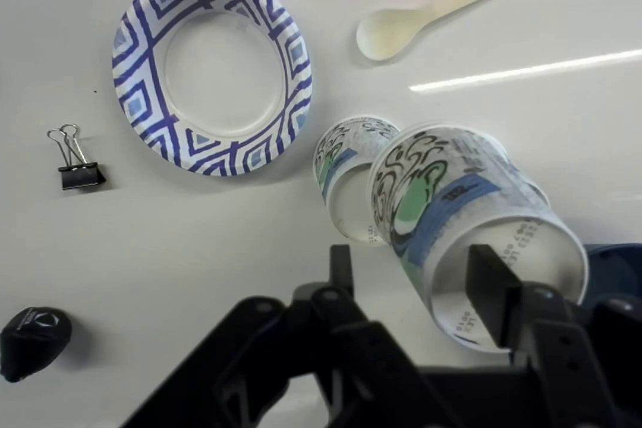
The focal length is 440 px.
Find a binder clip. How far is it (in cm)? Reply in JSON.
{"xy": [80, 173], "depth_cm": 38.3}
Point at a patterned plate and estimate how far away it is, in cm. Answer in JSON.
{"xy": [214, 106], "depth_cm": 37.1}
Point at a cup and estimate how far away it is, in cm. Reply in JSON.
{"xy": [355, 140], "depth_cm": 31.9}
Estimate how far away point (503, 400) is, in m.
0.087
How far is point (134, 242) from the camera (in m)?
0.419
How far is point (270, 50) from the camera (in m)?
0.355
